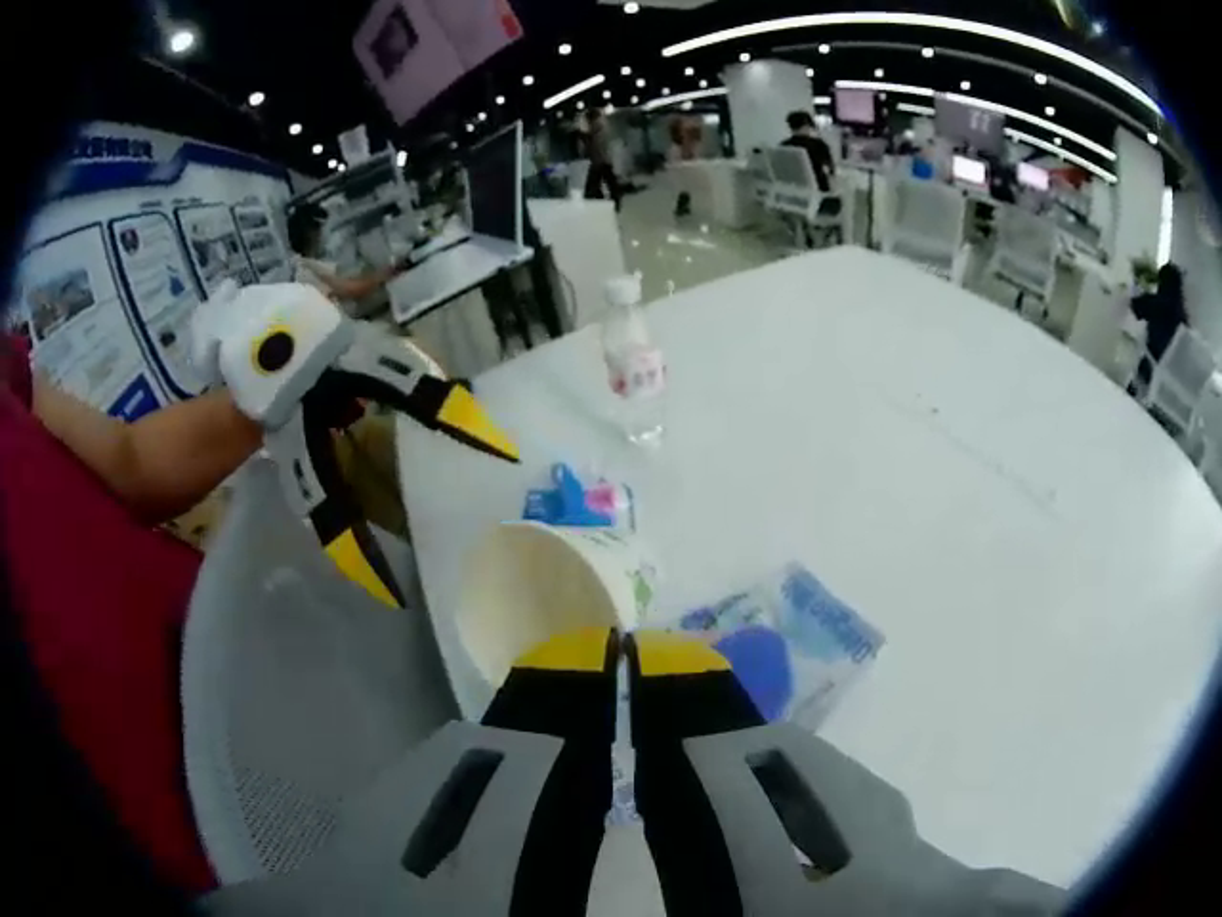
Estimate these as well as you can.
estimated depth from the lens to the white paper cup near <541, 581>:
0.137 metres.
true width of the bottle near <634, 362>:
0.053 metres.
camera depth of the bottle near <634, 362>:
0.372 metres.
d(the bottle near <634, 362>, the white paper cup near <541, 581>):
0.271 metres.
